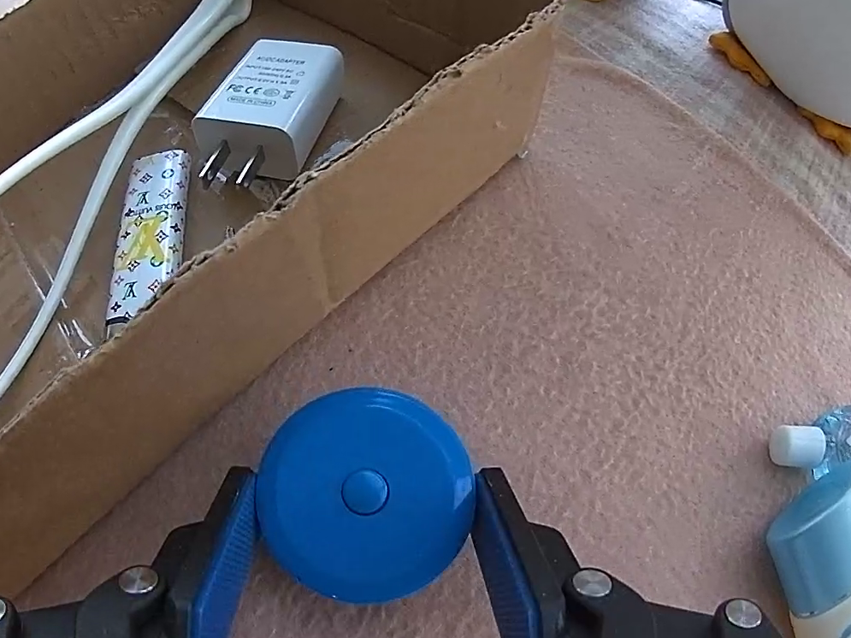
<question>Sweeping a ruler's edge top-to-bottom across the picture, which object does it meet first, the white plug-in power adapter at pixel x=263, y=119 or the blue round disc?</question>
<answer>the white plug-in power adapter</answer>
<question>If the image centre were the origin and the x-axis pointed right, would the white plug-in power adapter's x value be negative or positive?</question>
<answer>negative</answer>
